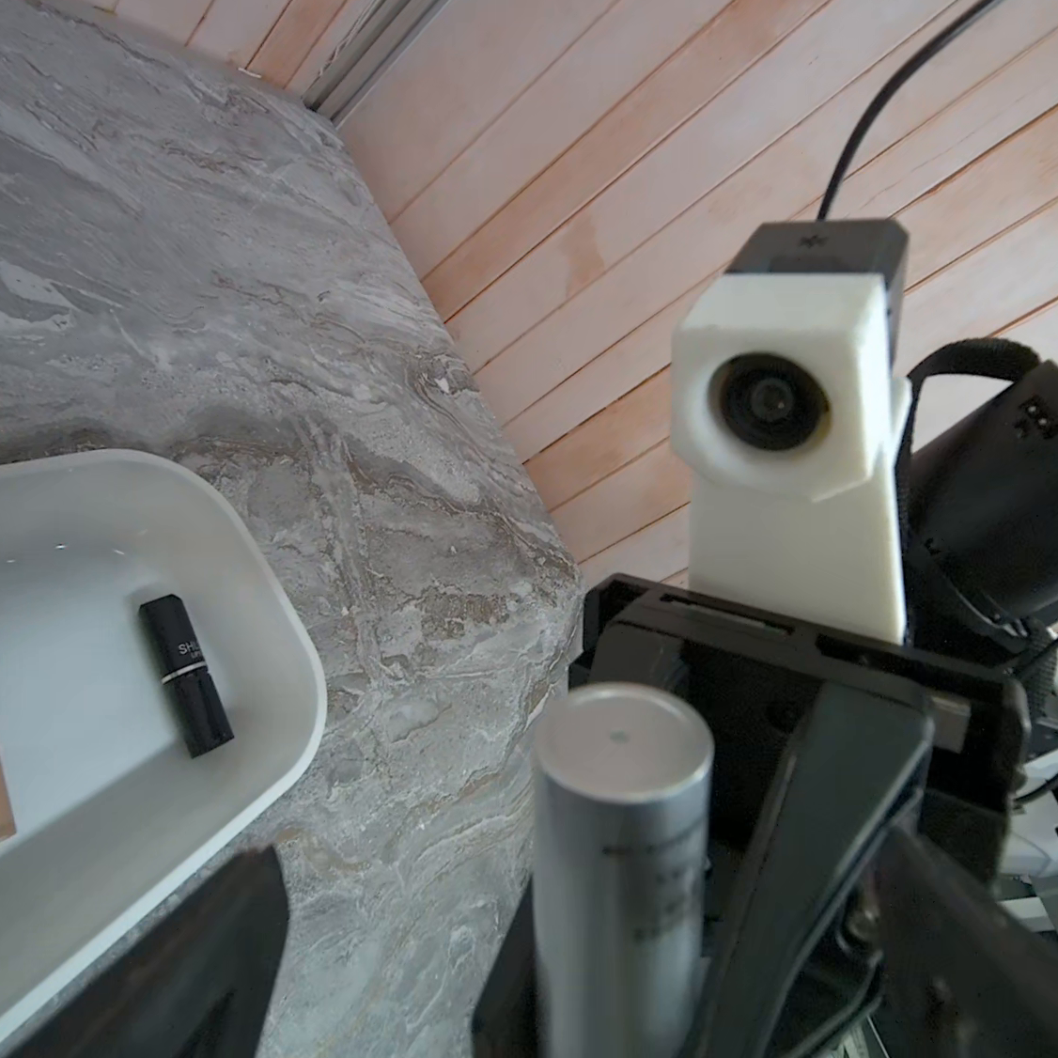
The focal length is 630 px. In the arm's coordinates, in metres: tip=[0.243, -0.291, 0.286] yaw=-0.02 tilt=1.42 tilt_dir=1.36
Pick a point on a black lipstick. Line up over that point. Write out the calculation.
Black lipstick: at (186, 675)
Where the gripper would land: left of the image
Offset right in the image ≈ 0.002 m
Offset up in the image ≈ 0.146 m
Image right, in the arm's axes = (cos(yaw), sin(yaw)) = (cos(-0.02), sin(-0.02)) = (1.000, -0.020)
Image up, in the arm's axes = (-sin(yaw), cos(yaw)) = (0.020, 1.000)
Move = offset right × image right + offset up × image up = 0.002 × (1.000, -0.020) + 0.146 × (0.020, 1.000) = (0.005, 0.146) m
Target = tip + move = (0.243, -0.291) + (0.005, 0.146) = (0.248, -0.145) m
Length of the move = √(0.005² + 0.146²) = 0.146 m
Lined up before moving (within 0.02 m)? 0.146 ≥ 0.02, so no
